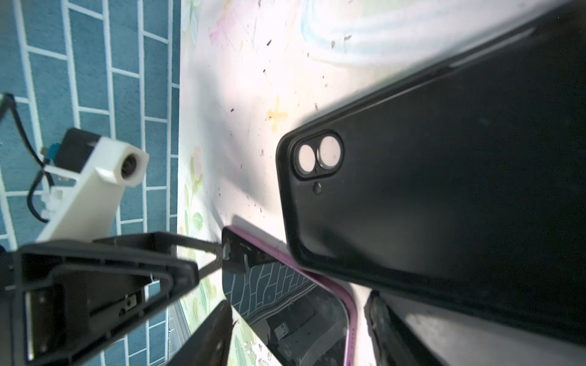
shallower of the point at (506, 254) and the point at (170, 87)	The point at (506, 254).
further back: the point at (495, 182) or the point at (176, 159)	The point at (176, 159).
the point at (174, 84) or the point at (97, 118) nearer camera	The point at (97, 118).
camera-to-point at (485, 145) distance	6.4 cm.
dist the point at (176, 159) to the point at (170, 87)	12.5 cm.
range the point at (495, 182) to the point at (97, 118)	47.8 cm.
